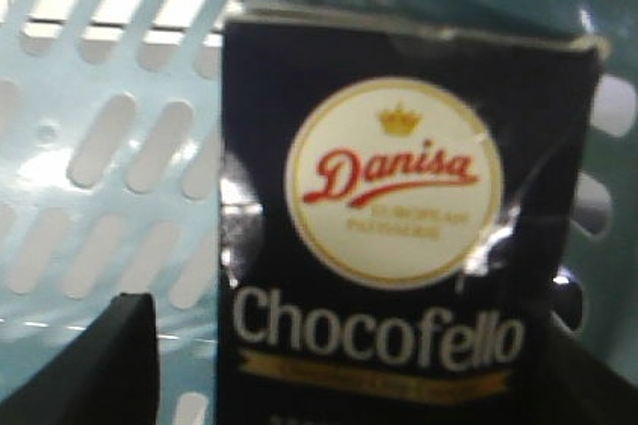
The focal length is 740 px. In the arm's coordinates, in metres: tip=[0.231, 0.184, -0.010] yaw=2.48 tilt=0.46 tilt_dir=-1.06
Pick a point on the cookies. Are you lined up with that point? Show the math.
Cookies: pixel (387, 274)
Spot straight below the gripper: (308, 344)
Offset right in the picture ≈ 0.019 m
Offset up in the picture ≈ 0.023 m
Picture right, in the arm's axes = (cos(yaw), sin(yaw)) = (cos(2.48), sin(2.48)) = (-0.789, 0.614)
Picture up, in the arm's axes = (-sin(yaw), cos(yaw)) = (-0.614, -0.789)
Move = offset right · picture right + offset up · picture up = 0.019 · (-0.789, 0.614) + 0.023 · (-0.614, -0.789) = (-0.029, -0.006) m
Goal = tip + move = (0.231, 0.184) + (-0.029, -0.006) = (0.202, 0.178) m
Distance to move = √((-0.029)² + (-0.006)²) = 0.030 m
Lined up (within 0.02 m)? 0.030 ≥ 0.02, so no
